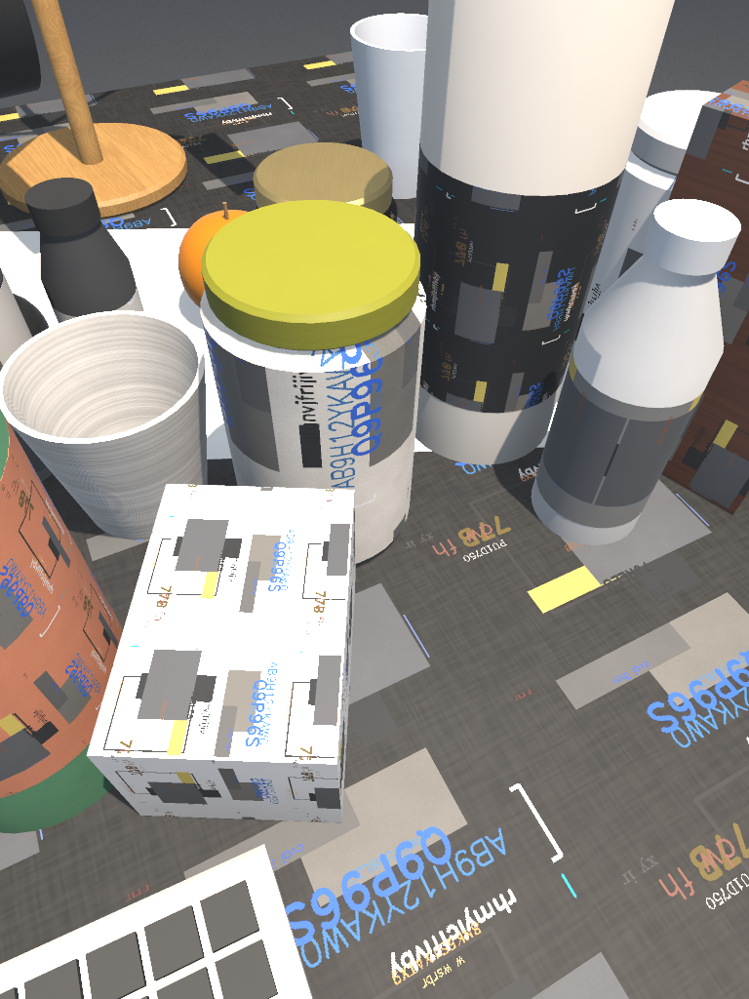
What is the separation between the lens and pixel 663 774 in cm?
27.9

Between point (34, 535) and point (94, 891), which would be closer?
point (34, 535)

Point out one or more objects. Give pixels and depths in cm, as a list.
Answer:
- jar [319, 354]: 23.7 cm
- bottle [636, 377]: 26.8 cm

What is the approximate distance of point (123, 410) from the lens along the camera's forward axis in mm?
364

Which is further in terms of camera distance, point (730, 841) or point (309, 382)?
point (730, 841)

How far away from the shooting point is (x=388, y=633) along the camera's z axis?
0.317 m

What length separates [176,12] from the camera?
2.778 m

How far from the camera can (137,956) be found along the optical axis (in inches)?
8.78

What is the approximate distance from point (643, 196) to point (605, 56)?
0.391 feet

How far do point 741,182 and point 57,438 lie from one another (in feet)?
0.959

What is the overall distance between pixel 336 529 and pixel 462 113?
0.163 metres

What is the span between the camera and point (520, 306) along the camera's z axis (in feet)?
0.997

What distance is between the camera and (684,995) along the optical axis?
0.232 meters

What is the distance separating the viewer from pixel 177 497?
0.278m

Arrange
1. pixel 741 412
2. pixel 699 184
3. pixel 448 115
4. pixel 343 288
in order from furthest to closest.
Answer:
pixel 741 412
pixel 699 184
pixel 448 115
pixel 343 288

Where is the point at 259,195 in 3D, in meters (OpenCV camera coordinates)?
(-0.058, -0.155, 0.349)

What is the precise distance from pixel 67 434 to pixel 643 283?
274 millimetres

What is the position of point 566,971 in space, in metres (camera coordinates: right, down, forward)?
(0.066, 0.163, 0.236)
